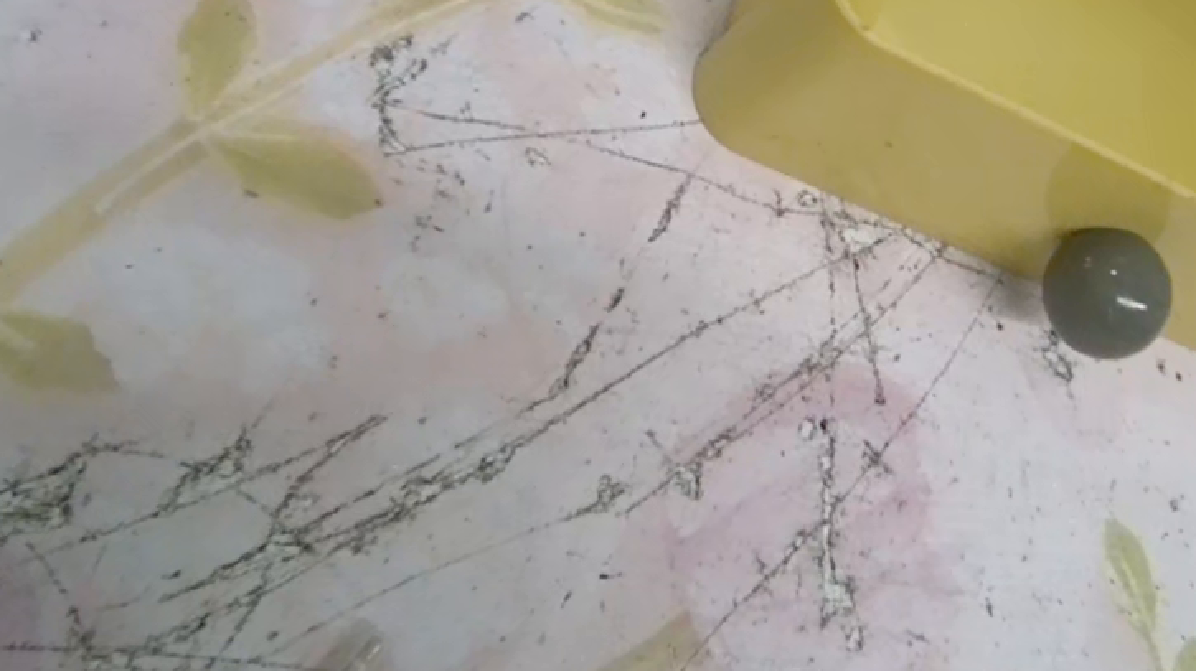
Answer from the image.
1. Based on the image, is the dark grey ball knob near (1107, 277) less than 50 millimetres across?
yes
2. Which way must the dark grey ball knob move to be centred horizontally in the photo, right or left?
left
